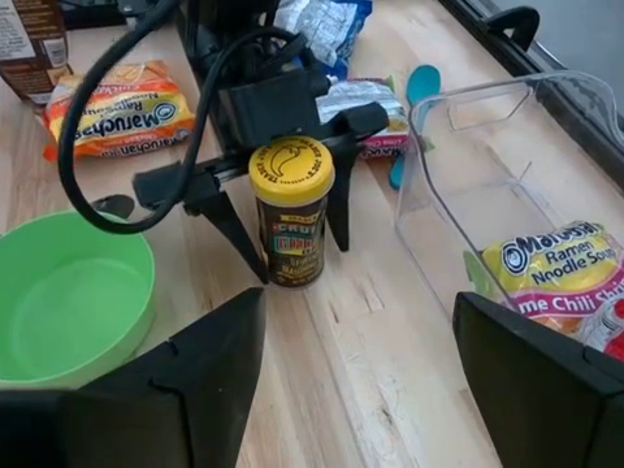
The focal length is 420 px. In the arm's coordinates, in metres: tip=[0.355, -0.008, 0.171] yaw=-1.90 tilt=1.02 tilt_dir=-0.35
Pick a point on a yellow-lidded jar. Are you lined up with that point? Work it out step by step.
Yellow-lidded jar: at (290, 213)
Where the gripper would land if lowered vertically: (326, 455)
Error right in the picture ≈ -0.026 m
Error up in the picture ≈ 0.111 m
Picture right, in the arm's axes = (cos(yaw), sin(yaw)) = (cos(-1.90), sin(-1.90)) = (-0.323, -0.946)
Picture up, in the arm's axes = (-sin(yaw), cos(yaw)) = (0.946, -0.323)
Move = error right * picture right + error up * picture up = -0.026 * (-0.323, -0.946) + 0.111 * (0.946, -0.323) = (0.113, -0.011) m
Goal = tip + move = (0.355, -0.008) + (0.113, -0.011) = (0.468, -0.019) m
Distance to move = sqrt(0.113^2 + (-0.011)^2) = 0.114 m
Lined up (within 0.02 m)? 0.114 >= 0.02, so no
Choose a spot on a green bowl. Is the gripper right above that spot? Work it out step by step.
Green bowl: at (47, 302)
Where the gripper would land if lowered vertically: (326, 455)
Error right in the picture ≈ -0.200 m
Error up in the picture ≈ 0.092 m
Picture right, in the arm's axes = (cos(yaw), sin(yaw)) = (cos(-1.90), sin(-1.90)) = (-0.323, -0.946)
Picture up, in the arm's axes = (-sin(yaw), cos(yaw)) = (0.946, -0.323)
Move = error right * picture right + error up * picture up = -0.200 * (-0.323, -0.946) + 0.092 * (0.946, -0.323) = (0.152, 0.159) m
Goal = tip + move = (0.355, -0.008) + (0.152, 0.159) = (0.507, 0.151) m
Distance to move = sqrt(0.152^2 + 0.159^2) = 0.220 m
Lined up (within 0.02 m)? 0.220 >= 0.02, so no
